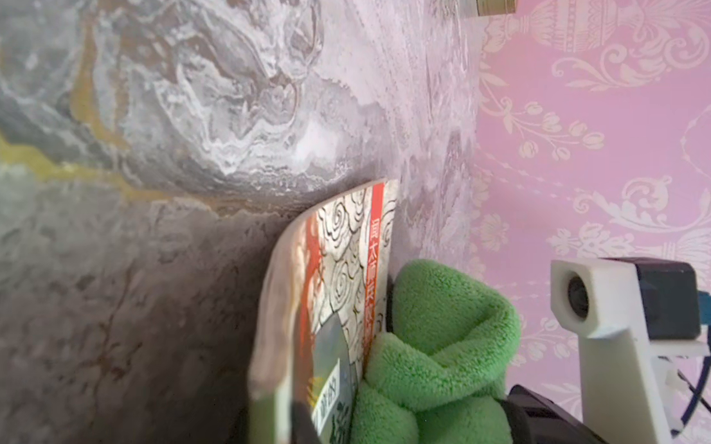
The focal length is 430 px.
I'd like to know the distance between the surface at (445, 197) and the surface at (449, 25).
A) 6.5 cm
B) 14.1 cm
B
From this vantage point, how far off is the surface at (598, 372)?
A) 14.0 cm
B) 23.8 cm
B
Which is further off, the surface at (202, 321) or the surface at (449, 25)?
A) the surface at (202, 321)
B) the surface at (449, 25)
B
